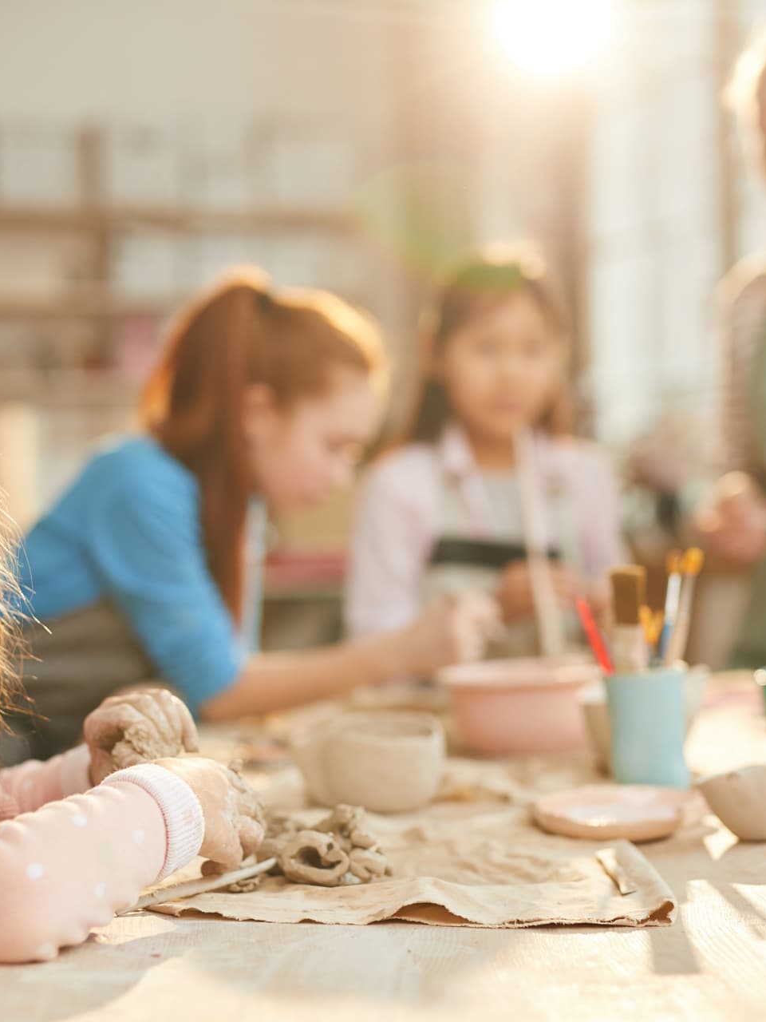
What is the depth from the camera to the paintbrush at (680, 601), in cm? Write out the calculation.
Opposite edges: (690, 547), (666, 667)
Actual size parallel to the image plane: about 10.5 cm
Size in the image = sqrt((690 - 666)^2 + (667 - 547)^2) = 122 px
Focal length: about 1280 px
Distance = focal length * actual size / size in the image = 1280 * 10.5 / 122 = 110.2 cm
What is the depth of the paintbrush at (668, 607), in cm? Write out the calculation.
Opposite edges: (678, 549), (661, 666)
Actual size parallel to the image plane: about 9.7 cm
Size in the image = sqrt((678 - 661)^2 + (666 - 549)^2) = 118 px
Distance = focal length * actual size / size in the image = 1280 * 9.7 / 118 = 105.2 cm
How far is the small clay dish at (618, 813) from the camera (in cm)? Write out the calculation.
Opposite edges: (531, 809), (684, 815)
Actual size parallel to the image plane: about 11.0 cm
Size in the image = sqrt((684 - 531)^2 + (815 - 809)^2) = 153 px
Distance = focal length * actual size / size in the image = 1280 * 11.0 / 153 = 92.0 cm
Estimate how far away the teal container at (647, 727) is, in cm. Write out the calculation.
Opposite edges: (653, 668), (653, 785)
Actual size parallel to the image plane: about 9.3 cm
Size in the image = 785 - 668 = 117 px
Distance = focal length * actual size / size in the image = 1280 * 9.3 / 117 = 101.7 cm
